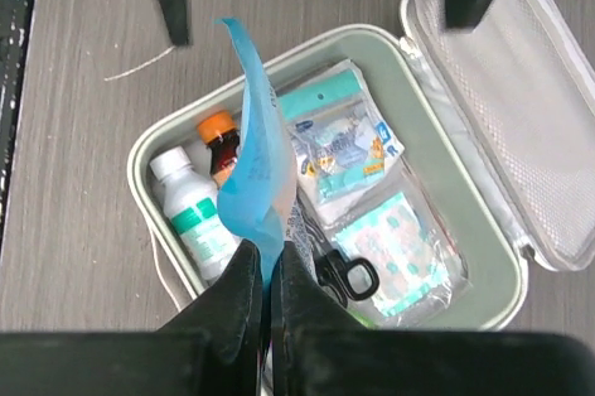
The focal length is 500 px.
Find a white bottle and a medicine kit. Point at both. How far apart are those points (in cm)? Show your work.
White bottle: at (190, 194), depth ≈ 36.5 cm
Medicine kit: at (511, 167), depth ≈ 36.8 cm
Gap across the image ≈ 23.9 cm
Depth gap = 36.8 - 36.5 = 0.3 cm
Total distance = √(gap across the image² + depth gap²) = √(23.9² + 0.3²) = 23.9 cm
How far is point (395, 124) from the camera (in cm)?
42.6
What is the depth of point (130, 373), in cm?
3.3
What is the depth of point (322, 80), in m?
0.410
